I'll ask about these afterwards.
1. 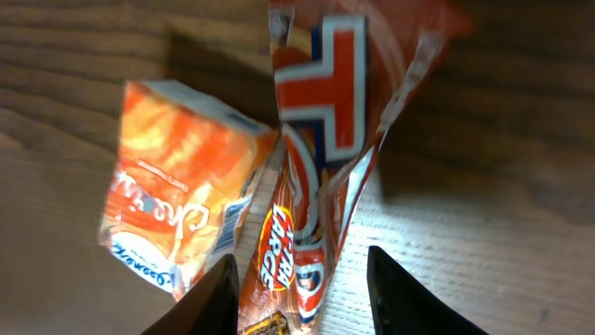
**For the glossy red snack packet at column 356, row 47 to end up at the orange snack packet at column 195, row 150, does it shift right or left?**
left

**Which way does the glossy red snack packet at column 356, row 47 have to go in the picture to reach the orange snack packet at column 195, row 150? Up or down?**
down

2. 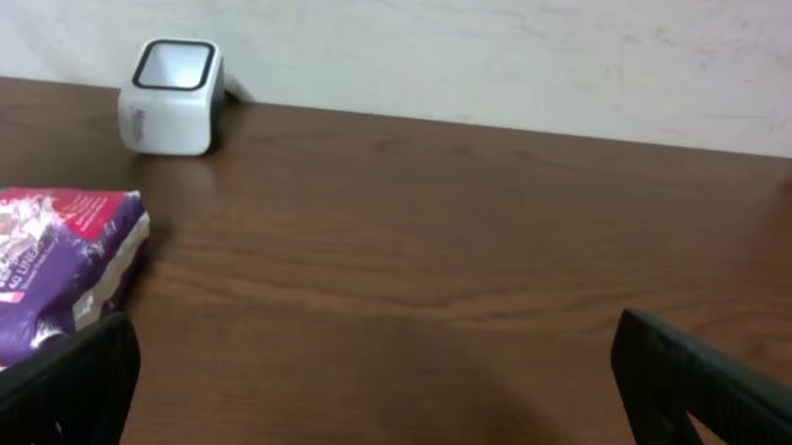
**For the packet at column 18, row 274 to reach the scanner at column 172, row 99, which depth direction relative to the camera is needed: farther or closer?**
farther

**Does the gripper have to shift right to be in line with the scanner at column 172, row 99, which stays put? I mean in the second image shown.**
no

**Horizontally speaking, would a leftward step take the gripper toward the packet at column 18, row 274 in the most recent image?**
yes

